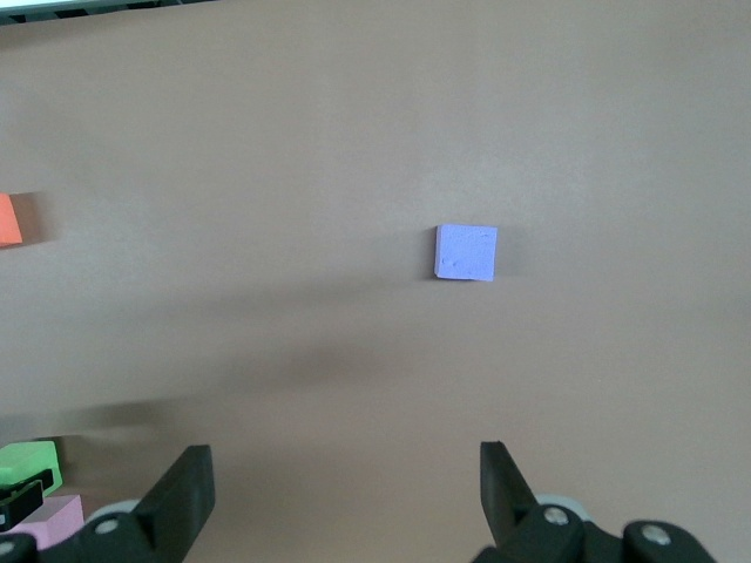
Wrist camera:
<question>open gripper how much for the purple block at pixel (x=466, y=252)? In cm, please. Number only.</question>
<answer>6.4</answer>
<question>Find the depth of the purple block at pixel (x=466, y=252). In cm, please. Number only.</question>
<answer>49.2</answer>
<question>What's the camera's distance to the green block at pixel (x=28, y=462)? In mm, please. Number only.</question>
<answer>539</answer>
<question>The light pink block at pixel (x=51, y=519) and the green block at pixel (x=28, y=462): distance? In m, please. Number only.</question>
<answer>0.083</answer>
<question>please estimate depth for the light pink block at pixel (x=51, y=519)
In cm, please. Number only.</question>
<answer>50.0</answer>
